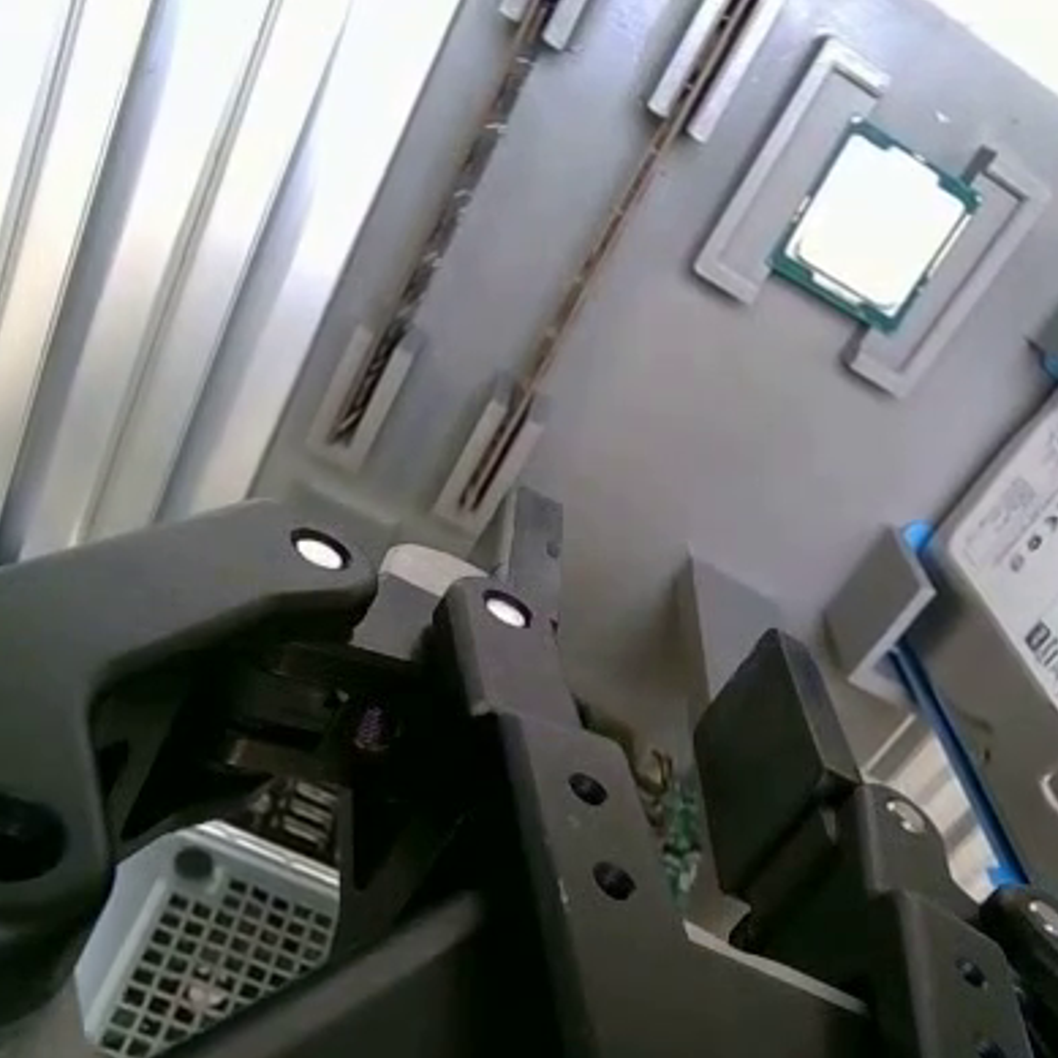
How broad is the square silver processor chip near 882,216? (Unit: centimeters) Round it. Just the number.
3
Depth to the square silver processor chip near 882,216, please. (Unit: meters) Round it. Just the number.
0.25
